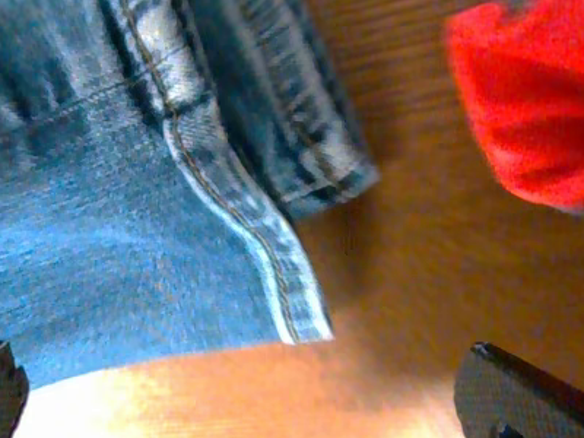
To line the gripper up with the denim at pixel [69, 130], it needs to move 4.6 cm left.
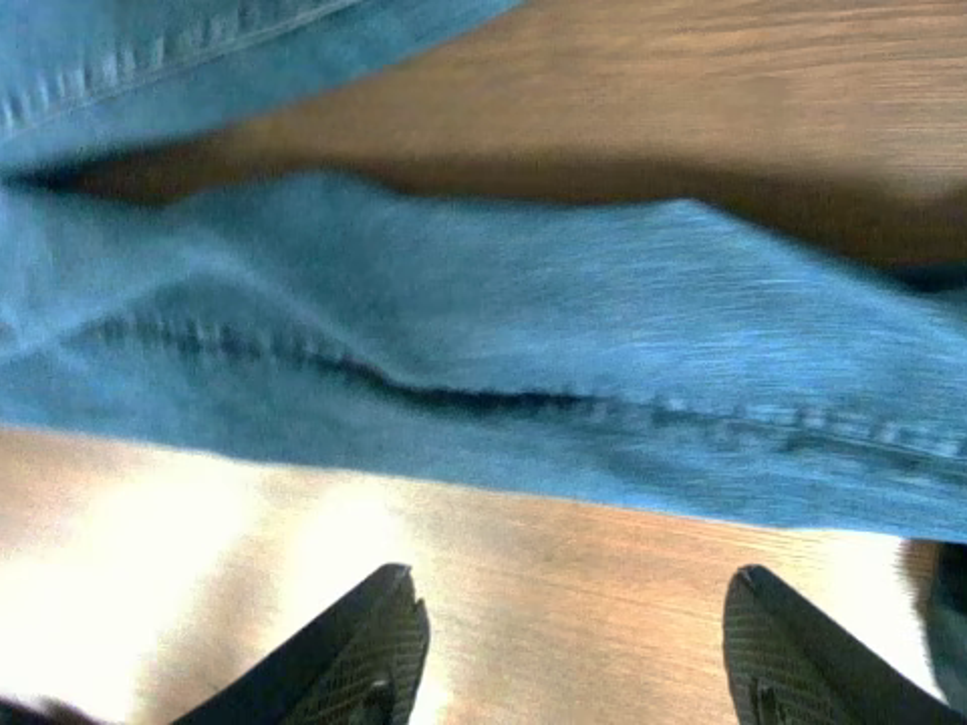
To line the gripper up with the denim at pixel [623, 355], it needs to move 2.1 cm right.
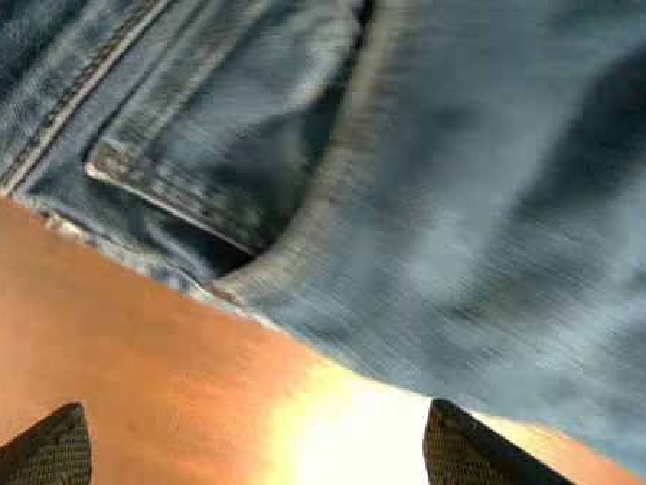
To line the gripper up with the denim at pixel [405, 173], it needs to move 5.3 cm right.
